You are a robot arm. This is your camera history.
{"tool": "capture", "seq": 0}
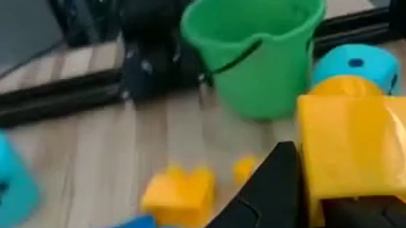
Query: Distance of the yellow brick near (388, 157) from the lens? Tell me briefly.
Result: The camera is 8.1cm from the yellow brick near (388, 157).
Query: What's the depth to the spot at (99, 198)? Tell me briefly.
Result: Somewhere near 50.5cm.
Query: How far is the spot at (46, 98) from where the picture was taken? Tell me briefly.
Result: Depth: 67.1cm.
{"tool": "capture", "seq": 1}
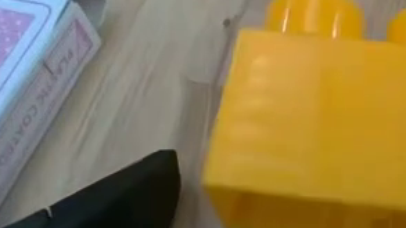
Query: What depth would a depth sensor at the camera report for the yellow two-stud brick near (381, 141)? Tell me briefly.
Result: Close to 7.9cm.
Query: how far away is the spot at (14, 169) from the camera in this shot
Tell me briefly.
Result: Close to 12.8cm.
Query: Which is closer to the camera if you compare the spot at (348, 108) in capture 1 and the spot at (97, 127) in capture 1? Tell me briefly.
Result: The spot at (348, 108) in capture 1, it seems.
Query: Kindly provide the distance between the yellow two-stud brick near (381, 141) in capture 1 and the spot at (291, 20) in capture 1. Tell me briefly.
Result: roughly 3.9cm
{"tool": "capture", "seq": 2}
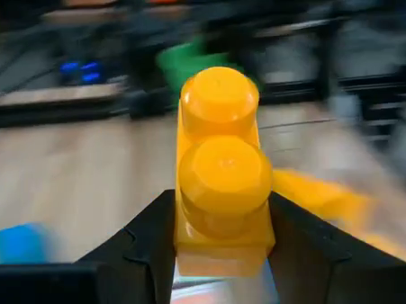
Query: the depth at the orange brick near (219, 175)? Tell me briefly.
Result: Depth: 7.5cm.
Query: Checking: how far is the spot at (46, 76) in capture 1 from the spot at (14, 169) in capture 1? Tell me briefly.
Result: Just about 2.5cm.
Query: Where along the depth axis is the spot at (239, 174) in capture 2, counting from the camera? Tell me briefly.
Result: The depth is 7.5cm.
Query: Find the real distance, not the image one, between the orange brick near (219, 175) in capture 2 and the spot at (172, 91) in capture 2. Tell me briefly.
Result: About 51.7cm apart.
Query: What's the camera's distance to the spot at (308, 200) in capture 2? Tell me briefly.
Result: Around 27.6cm.
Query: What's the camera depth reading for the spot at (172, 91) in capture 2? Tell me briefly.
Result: Around 57.2cm.
